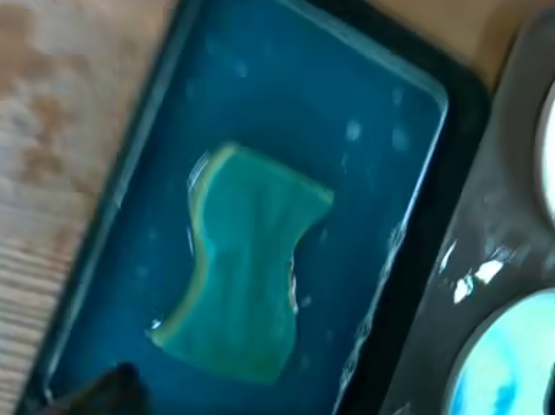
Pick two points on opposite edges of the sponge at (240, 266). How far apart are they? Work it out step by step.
Actual size ≈ 11.8 cm
Endpoints: (212, 372), (269, 158)
Apparent size = √((269 - 212)² + (372 - 158)²) = 221 px
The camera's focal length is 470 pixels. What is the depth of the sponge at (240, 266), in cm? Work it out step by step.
Depth = focal length × actual size / apparent size = 470 × 11.8 / 221 = 25.1 cm
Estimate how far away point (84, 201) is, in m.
0.24
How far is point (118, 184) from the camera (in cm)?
24.3
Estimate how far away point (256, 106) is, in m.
0.27
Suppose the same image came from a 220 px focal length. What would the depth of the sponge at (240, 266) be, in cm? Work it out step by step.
Depth = focal length × actual size / apparent size = 220 × 11.8 / 221 = 11.7 cm
